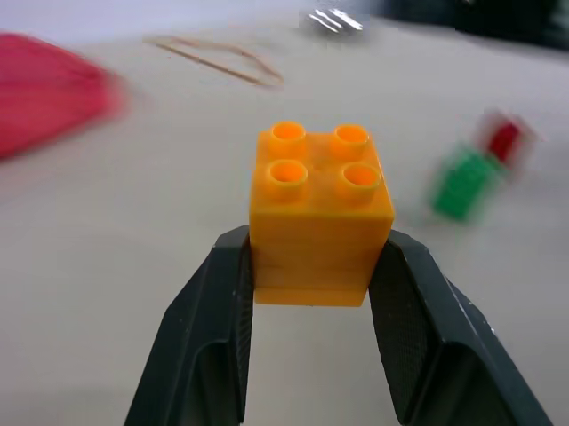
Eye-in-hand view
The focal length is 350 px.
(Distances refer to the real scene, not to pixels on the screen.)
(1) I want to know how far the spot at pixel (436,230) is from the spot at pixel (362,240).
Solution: About 6.1 inches
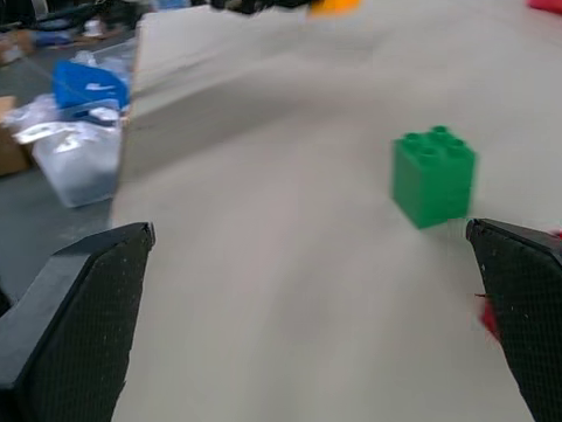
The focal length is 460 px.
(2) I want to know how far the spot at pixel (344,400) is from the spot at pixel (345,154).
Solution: About 6.7 inches
